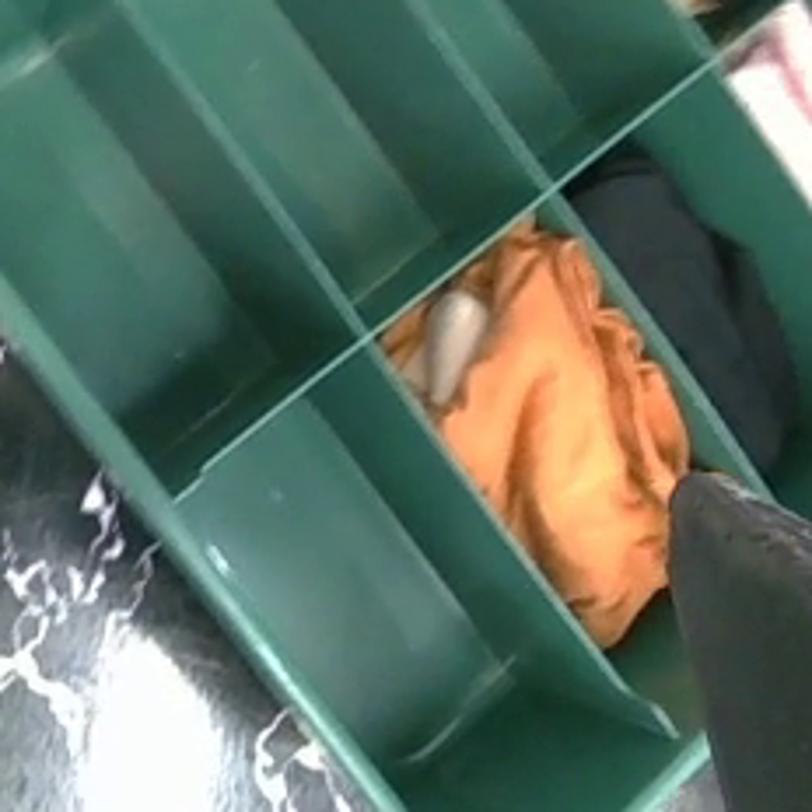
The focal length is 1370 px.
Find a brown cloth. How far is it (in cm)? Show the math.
Position in the image: (561, 428)
Endpoints: (481, 489), (659, 371)
Size in the image = sqrt((659 - 481)^2 + (489 - 371)^2) = 214 px
Actual size ≈ 5.3 cm
Depth = focal length * actual size / size in the image = 1370 * 5.3 / 214 = 33.9 cm
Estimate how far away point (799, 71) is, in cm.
38.1
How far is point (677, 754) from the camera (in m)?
0.30
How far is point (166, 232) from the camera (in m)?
0.36
